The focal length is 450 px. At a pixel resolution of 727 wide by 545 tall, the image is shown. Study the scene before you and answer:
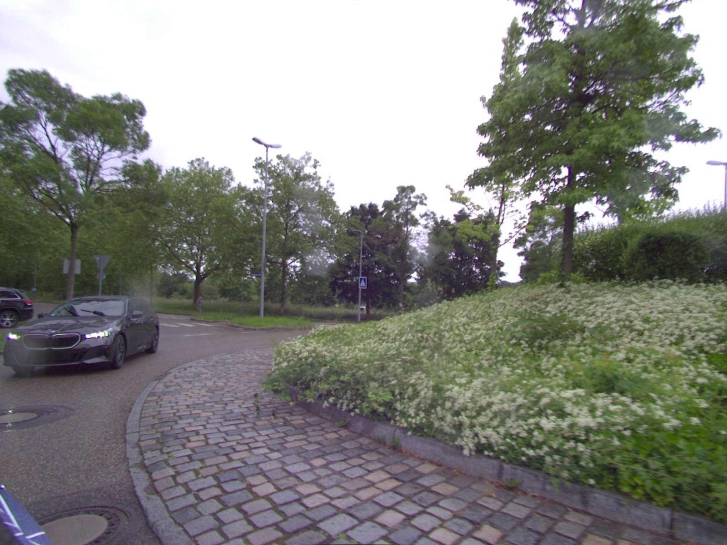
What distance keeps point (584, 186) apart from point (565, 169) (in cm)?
124

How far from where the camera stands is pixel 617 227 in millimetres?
11757

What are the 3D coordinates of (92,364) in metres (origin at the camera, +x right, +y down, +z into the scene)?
(-5.42, 1.80, 9.00)

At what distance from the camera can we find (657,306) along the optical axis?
5.75 meters

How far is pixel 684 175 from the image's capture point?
23.1ft

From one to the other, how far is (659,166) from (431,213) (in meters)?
21.1

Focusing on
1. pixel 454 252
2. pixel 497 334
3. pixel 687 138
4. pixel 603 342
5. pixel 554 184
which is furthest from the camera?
pixel 454 252

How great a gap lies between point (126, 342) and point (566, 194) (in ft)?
29.9

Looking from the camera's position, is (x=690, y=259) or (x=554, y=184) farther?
(x=554, y=184)

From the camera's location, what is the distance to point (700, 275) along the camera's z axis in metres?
7.78

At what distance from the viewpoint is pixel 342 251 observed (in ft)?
115

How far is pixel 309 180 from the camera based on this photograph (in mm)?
34979

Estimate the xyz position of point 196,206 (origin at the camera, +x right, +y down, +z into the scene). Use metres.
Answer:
(-14.19, -5.48, 38.37)

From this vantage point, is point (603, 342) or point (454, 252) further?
point (454, 252)

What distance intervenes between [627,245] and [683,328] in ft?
22.9

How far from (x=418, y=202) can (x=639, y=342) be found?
80.7ft

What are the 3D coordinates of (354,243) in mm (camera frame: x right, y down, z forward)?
(-793, -2309, 37134)

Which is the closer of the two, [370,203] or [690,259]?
[690,259]

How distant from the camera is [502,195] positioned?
13263mm

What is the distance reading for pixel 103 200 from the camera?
16677 millimetres

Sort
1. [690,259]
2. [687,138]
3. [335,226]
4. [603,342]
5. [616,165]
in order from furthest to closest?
[335,226]
[690,259]
[616,165]
[687,138]
[603,342]

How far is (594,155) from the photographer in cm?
634

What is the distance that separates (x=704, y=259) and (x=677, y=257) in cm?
38
